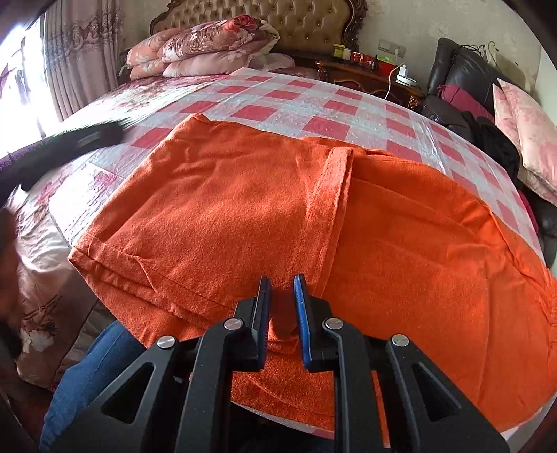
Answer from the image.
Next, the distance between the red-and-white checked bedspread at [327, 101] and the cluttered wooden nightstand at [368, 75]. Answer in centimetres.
75.9 centimeters.

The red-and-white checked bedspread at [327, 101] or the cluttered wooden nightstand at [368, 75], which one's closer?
The red-and-white checked bedspread.

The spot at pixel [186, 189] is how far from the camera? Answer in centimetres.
17.3 centimeters.

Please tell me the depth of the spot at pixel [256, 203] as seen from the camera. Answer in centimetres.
16.1 centimeters.

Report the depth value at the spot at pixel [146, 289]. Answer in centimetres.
12.2 centimeters.

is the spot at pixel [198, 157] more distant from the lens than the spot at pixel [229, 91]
No.

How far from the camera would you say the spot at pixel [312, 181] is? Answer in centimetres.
17.4 centimeters.

